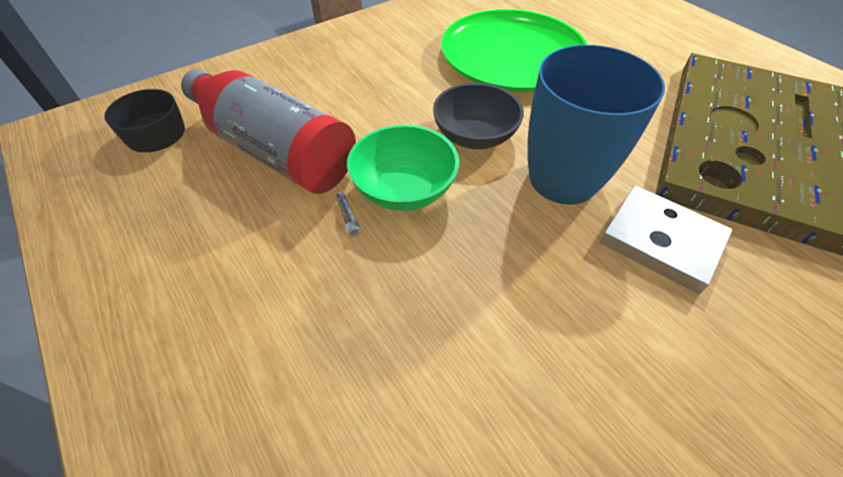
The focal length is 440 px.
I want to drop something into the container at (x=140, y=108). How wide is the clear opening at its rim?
around 56 millimeters
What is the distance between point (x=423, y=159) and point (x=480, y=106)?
around 93 millimeters
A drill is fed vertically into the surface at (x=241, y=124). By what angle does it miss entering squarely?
around 55°
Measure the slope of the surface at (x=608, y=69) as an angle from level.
around 89°
